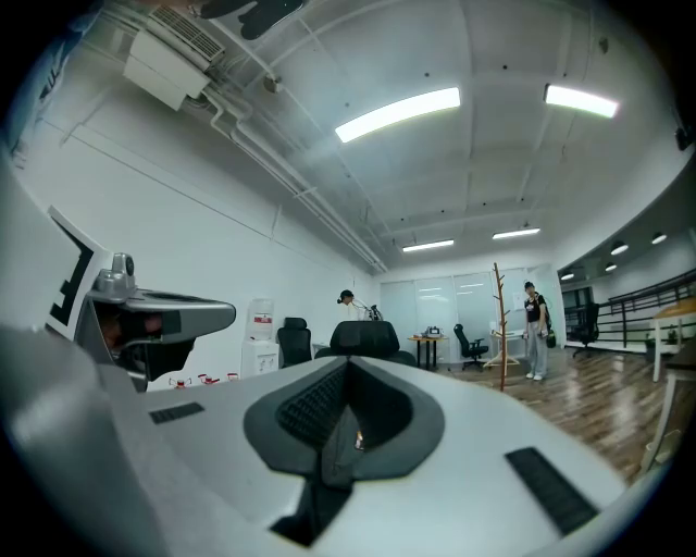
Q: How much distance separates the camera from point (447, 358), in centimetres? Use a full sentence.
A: Point (447, 358) lies at roughly 348.3 cm from the camera.
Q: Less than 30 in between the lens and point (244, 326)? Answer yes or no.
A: No.
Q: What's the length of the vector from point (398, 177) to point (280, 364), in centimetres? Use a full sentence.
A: The distance of point (398, 177) from point (280, 364) is about 352.2 cm.
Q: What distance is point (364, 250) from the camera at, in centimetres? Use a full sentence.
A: The depth of point (364, 250) is 366.4 cm.
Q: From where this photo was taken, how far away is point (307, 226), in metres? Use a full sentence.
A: In this image, the depth of point (307, 226) is roughly 2.690 m.
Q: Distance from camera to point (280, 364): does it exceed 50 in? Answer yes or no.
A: Yes.
